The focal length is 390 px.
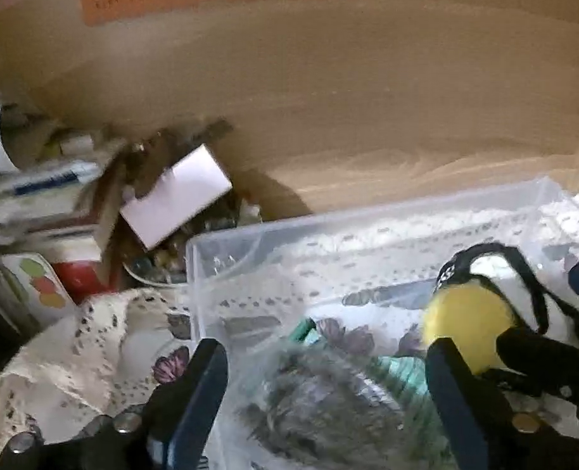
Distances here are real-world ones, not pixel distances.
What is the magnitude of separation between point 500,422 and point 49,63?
33.0 centimetres

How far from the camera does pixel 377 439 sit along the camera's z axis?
14.3 cm

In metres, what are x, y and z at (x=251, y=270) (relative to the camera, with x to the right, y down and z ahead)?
(-0.024, 0.022, 0.244)

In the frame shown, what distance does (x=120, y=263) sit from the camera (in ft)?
0.817

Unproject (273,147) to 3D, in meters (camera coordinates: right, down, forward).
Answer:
(-0.013, -0.073, 0.318)

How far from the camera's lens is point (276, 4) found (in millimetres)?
250

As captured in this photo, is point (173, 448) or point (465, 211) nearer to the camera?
point (173, 448)

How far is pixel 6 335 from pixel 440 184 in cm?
39.6

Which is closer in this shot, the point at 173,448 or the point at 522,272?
the point at 173,448

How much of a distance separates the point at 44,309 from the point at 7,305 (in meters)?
0.027

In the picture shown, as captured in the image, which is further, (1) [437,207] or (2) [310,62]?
(2) [310,62]

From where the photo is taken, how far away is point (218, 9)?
0.802ft

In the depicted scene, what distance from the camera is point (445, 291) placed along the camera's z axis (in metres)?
0.184

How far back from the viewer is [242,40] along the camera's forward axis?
262mm

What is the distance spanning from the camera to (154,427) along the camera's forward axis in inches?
3.01

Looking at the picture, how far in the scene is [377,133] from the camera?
32.9cm

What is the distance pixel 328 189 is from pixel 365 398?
0.742ft

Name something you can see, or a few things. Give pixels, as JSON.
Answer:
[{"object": "clear plastic box", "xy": [365, 221]}]
